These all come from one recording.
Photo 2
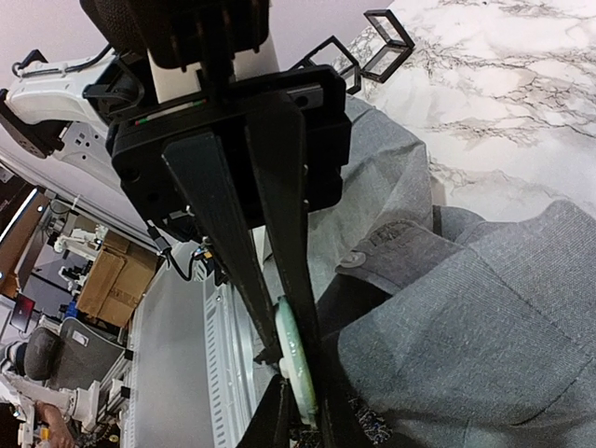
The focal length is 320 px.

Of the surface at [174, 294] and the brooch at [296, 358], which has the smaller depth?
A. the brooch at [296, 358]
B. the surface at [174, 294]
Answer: A
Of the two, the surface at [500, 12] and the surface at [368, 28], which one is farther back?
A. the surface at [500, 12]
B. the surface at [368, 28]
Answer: B
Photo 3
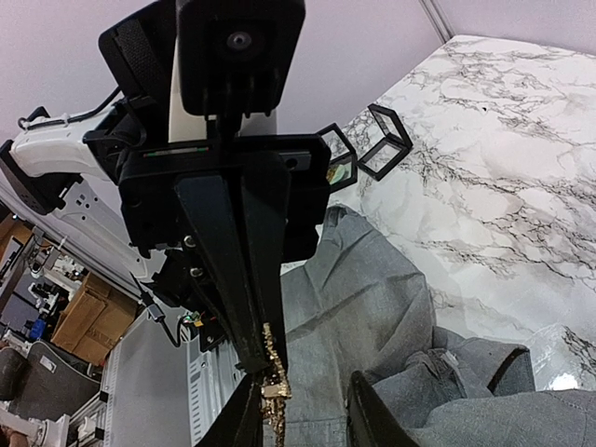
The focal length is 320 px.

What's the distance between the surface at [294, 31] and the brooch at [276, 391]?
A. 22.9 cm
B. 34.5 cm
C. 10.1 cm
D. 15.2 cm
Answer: C
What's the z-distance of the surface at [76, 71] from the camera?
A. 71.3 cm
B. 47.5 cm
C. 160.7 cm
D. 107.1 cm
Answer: B
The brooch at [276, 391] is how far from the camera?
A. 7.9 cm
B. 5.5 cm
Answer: A
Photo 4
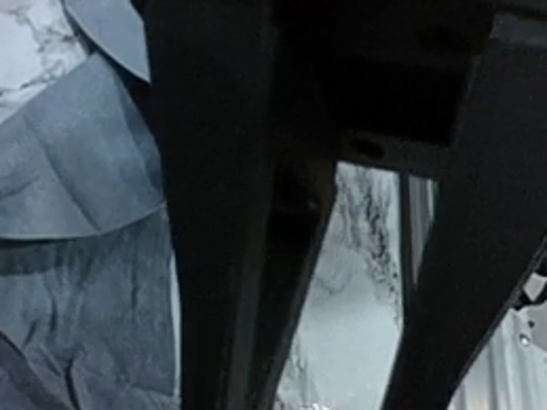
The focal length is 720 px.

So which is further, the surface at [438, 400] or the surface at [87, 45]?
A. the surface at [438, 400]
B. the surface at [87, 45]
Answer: B
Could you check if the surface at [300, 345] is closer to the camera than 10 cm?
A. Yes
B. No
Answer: B
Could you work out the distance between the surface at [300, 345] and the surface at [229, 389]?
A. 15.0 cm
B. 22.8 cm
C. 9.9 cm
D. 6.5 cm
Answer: B
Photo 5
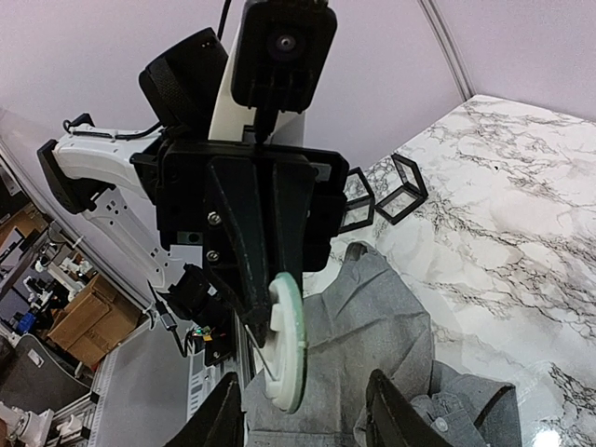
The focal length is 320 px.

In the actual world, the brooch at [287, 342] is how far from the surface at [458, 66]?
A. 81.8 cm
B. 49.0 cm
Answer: A
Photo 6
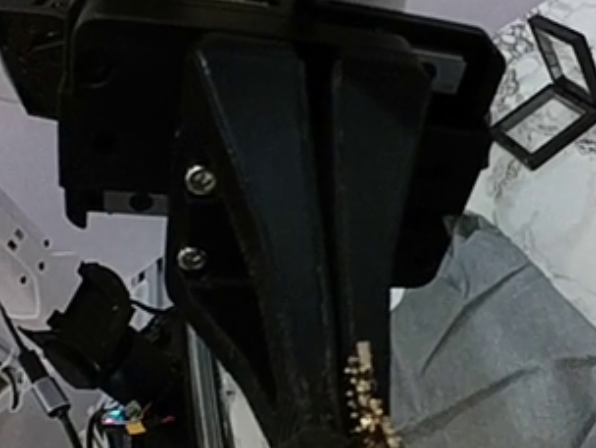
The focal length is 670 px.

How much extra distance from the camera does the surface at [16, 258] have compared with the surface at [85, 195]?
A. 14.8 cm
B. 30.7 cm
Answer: B
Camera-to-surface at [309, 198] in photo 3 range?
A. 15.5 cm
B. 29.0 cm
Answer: A
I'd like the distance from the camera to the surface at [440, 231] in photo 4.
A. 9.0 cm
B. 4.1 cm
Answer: A
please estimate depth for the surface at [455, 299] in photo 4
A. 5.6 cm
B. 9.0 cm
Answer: B
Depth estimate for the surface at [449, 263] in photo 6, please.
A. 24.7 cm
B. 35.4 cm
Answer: B
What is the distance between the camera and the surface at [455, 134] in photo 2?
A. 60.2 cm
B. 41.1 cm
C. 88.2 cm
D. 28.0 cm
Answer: D
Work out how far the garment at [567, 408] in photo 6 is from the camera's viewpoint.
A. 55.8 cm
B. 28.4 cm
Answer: B
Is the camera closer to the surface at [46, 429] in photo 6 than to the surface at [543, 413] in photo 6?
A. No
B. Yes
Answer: A
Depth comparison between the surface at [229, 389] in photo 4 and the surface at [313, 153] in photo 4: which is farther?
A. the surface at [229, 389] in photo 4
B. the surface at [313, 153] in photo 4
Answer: B
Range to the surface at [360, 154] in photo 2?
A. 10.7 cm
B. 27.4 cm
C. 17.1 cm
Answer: B
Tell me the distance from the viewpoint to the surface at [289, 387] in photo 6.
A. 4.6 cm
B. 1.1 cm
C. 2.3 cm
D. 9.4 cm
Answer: D
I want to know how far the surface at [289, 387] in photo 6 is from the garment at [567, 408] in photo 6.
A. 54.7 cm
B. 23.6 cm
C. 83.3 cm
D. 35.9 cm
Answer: B
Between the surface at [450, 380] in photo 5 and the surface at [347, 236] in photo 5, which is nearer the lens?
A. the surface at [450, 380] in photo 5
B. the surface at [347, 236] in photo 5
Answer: A
